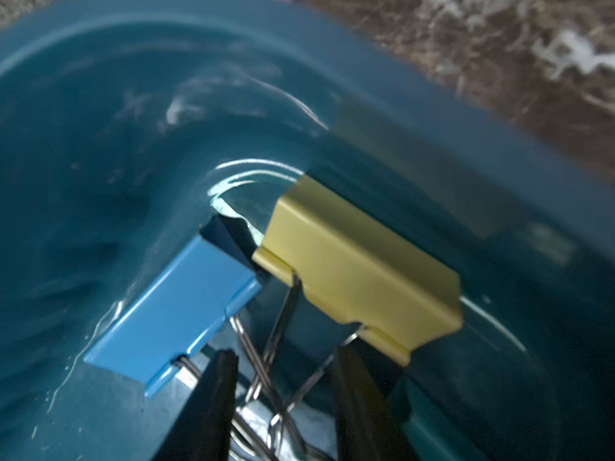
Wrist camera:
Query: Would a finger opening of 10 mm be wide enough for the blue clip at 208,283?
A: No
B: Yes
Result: A: No
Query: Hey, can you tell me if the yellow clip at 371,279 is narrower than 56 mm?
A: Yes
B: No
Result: A: Yes
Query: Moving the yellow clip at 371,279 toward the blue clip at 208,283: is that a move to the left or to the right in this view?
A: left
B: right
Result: A: left
